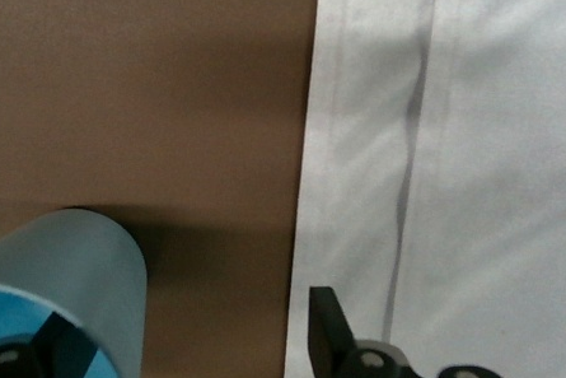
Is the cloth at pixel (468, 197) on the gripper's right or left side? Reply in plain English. To grasp the cloth at pixel (468, 197), the jaws have to slide right.
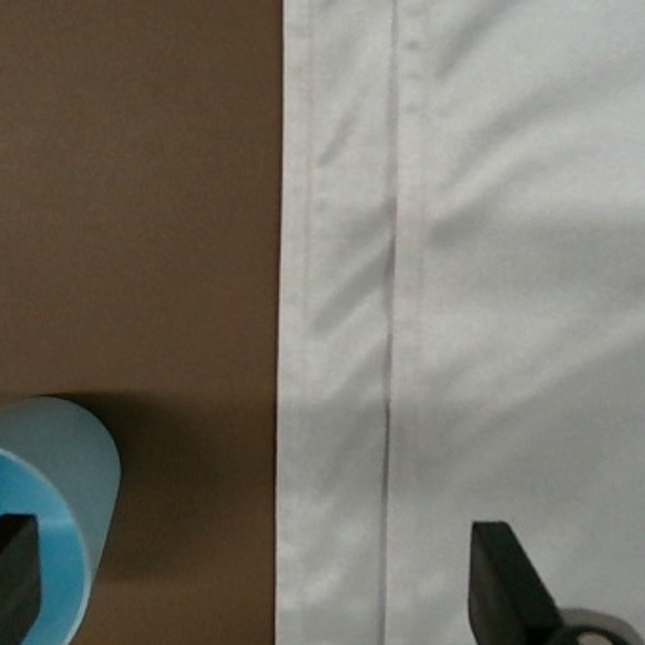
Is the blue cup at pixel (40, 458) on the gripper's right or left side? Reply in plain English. To grasp the blue cup at pixel (40, 458), the jaws have to slide left.
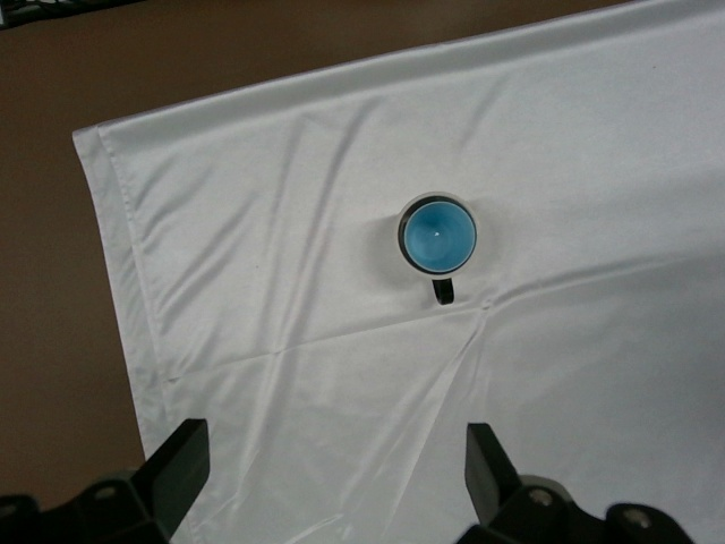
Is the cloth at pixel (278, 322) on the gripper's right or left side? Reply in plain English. To grasp the cloth at pixel (278, 322), the jaws have to slide left.
